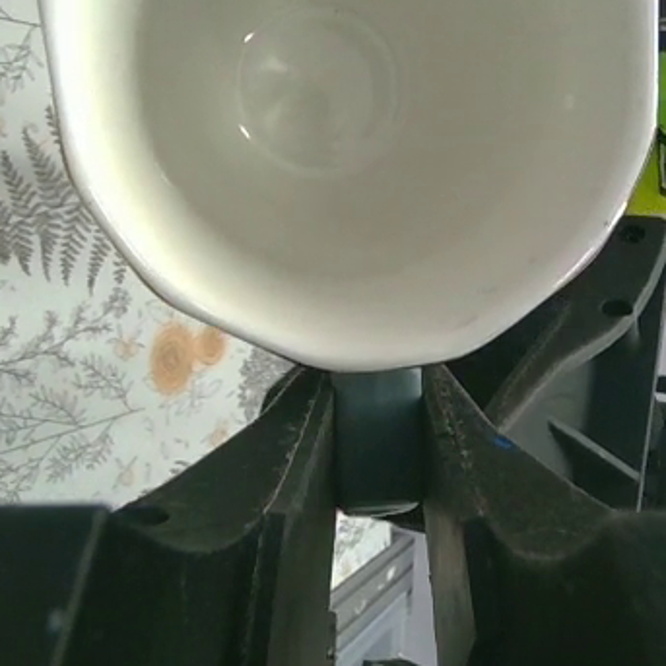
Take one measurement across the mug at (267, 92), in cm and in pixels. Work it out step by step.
True span ≈ 8.2 cm
Opposite edges: (55, 92), (655, 92)
Apparent span = 655 − 55 = 600 px
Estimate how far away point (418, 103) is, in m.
0.138
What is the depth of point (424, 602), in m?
0.919
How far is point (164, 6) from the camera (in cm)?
11.5
